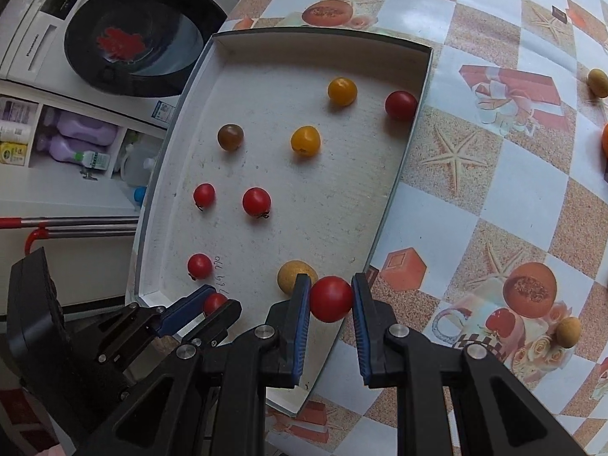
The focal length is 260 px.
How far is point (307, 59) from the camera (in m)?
0.196
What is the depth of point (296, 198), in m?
0.194
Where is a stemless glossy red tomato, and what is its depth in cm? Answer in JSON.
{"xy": [330, 298], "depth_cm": 10.8}
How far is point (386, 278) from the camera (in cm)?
17.7
